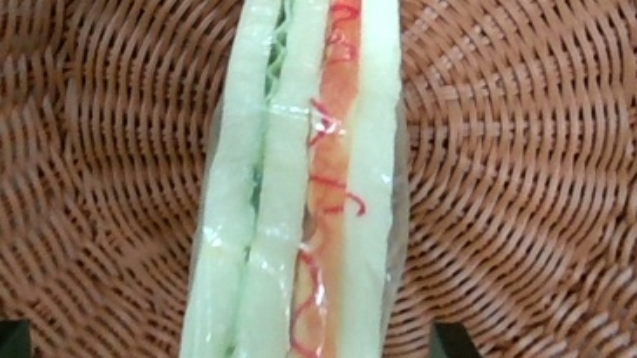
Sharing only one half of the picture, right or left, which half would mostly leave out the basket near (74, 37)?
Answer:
right
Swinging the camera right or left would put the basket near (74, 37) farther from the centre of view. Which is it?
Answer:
right
